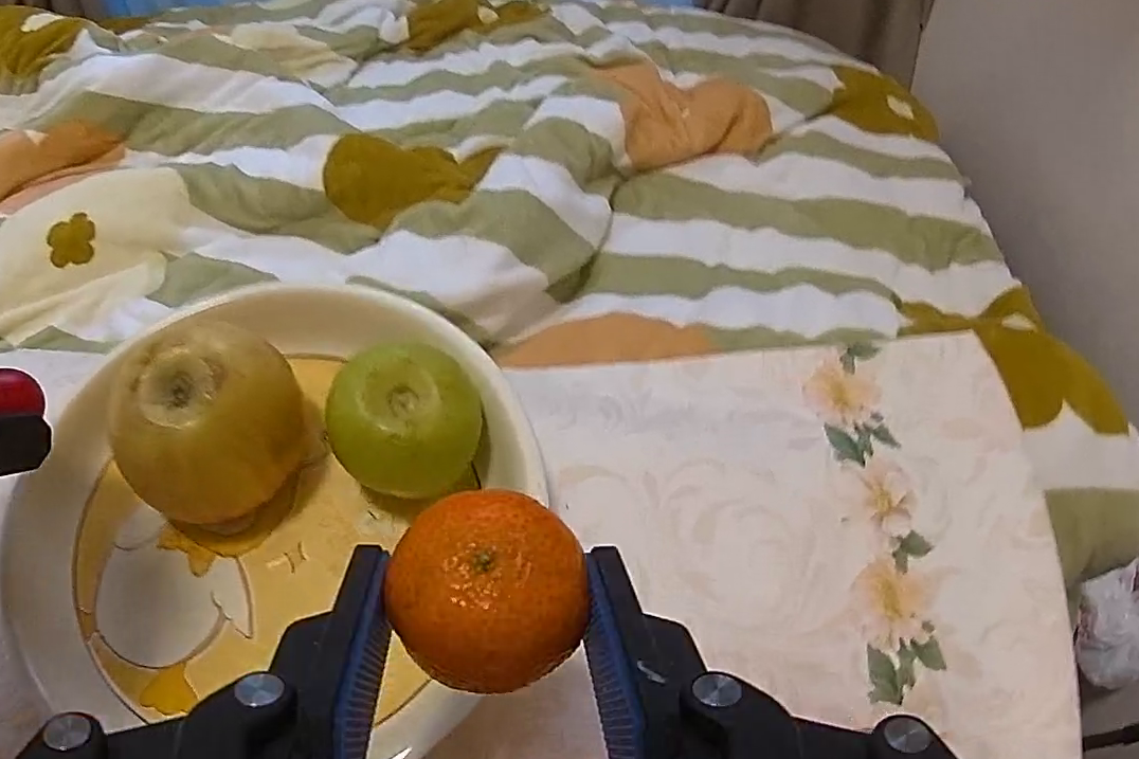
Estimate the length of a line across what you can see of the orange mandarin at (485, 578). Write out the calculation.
Real size ≈ 3.5 cm
Opposite edges: (480, 490), (493, 693)
Size in pixels = √((493 − 480)² + (693 − 490)²) = 203 px
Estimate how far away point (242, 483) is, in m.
0.203
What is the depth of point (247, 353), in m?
0.204
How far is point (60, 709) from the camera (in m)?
0.158
